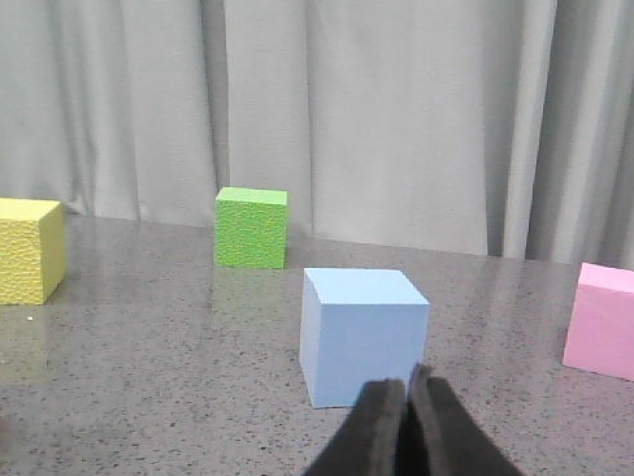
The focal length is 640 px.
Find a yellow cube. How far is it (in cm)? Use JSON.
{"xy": [26, 229], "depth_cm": 42.3}
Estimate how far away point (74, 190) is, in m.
0.689
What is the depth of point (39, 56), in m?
0.646
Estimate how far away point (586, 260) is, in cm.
74.2
